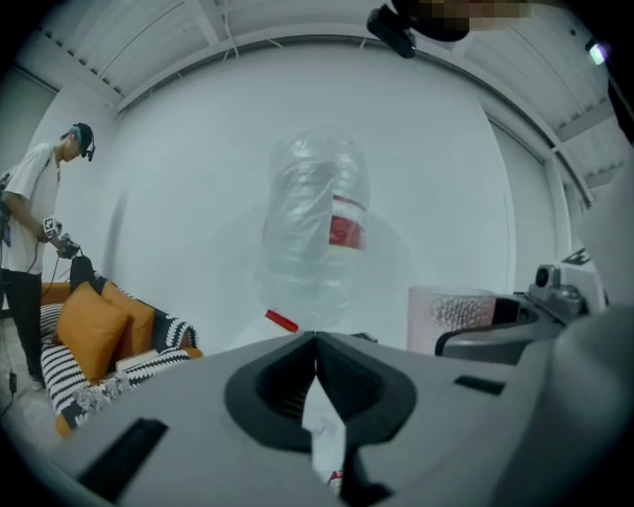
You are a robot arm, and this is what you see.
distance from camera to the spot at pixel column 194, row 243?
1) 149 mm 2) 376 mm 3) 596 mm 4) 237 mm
3

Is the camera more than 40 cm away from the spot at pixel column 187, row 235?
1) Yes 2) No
1

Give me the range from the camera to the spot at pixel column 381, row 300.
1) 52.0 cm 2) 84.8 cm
1

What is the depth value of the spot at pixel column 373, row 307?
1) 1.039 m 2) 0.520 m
2

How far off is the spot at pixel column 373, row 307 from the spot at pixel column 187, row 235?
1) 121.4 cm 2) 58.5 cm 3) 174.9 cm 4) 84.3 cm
4

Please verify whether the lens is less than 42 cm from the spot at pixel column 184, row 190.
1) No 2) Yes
1

